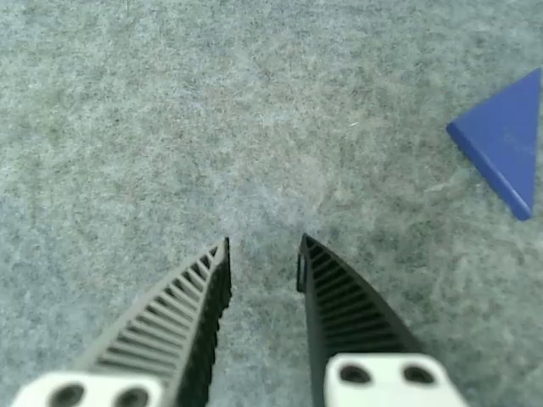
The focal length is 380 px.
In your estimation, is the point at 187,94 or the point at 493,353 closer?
the point at 493,353

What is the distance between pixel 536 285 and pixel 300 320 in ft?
0.287

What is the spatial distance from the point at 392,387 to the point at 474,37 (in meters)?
0.161

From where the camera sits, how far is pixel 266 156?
0.522ft

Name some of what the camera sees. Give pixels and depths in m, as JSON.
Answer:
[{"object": "blue triangle", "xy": [506, 139], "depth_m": 0.149}]

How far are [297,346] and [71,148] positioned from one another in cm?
12.3

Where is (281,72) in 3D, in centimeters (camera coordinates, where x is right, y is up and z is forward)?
(0.5, 5.8, 17.0)

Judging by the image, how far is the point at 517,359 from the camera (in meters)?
0.134

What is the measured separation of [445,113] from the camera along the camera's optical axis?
0.527ft

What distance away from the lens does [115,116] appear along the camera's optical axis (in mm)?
168

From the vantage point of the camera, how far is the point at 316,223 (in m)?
0.150

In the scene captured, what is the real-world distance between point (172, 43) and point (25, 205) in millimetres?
95

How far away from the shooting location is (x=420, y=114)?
161 mm

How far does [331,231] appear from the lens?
0.149 meters

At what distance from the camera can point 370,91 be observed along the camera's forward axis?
16.5cm

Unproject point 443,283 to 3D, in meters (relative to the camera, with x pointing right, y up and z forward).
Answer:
(0.064, -0.029, 0.142)

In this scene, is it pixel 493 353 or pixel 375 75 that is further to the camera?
pixel 375 75
